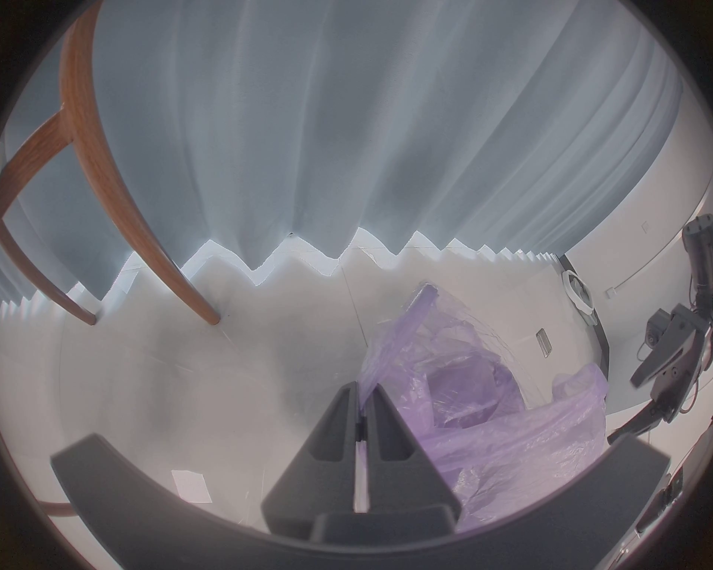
(1) Let me know the depth of the spot at (355, 247).
Solution: Looking through the camera, the spot at (355, 247) is about 58.7 cm away.
(2) In this image, which is closer: the spot at (269, 421) or the spot at (358, 283)?
Solution: Of the spot at (269, 421) and the spot at (358, 283), the lower depth value goes to the spot at (269, 421).
(3) What is the true 3D distance from the spot at (331, 366) to the spot at (355, 247)?
Solution: Taking depth into account, the spot at (331, 366) and the spot at (355, 247) are 35.5 cm apart.
(4) At what distance from the camera does the spot at (237, 309) appear?
Solution: The z-distance from the camera to the spot at (237, 309) is 38.5 cm.
(5) Please report how much more distance separates the camera from the spot at (516, 206) than from the spot at (245, 277).
Solution: The depth offset of the spot at (516, 206) relative to the spot at (245, 277) is 11.5 cm.
(6) From this vantage point, how far off is the spot at (331, 366)?
Solution: The distance from the camera to the spot at (331, 366) comes out to 37.8 cm.
